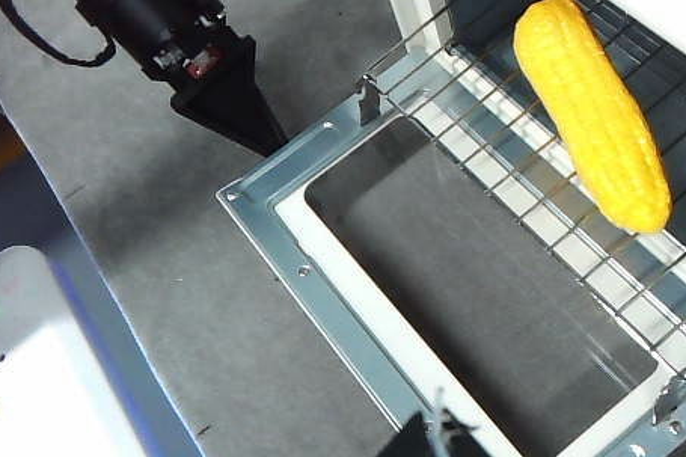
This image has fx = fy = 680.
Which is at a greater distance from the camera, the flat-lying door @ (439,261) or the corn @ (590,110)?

flat-lying door

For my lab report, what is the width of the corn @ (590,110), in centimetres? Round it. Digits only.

4

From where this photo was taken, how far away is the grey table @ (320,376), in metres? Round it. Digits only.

0.42

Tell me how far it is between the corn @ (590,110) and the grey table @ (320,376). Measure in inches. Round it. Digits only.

9

